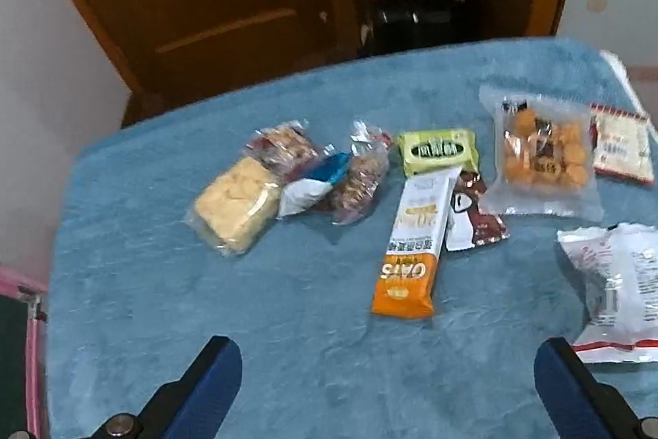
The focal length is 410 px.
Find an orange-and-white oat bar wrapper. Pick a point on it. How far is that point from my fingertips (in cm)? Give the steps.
Where the fingertips would meet: pixel (381, 339), depth ≈ 13.1 cm
Orange-and-white oat bar wrapper: pixel (409, 266), depth ≈ 28.7 cm
Ahead = object depth − fingertip depth = 28.7 − 13.1 = 15.6 cm
Right of the fingertips ≈ 2.0 cm
Down from the fingertips ≈ -1.2 cm
Total distance = √(ahead² + right² + down²) = √(15.6² + 2.0² + (-1.2)²) = 15.8 cm
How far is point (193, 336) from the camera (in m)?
0.302
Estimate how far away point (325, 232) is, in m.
0.332
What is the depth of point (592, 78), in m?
0.387
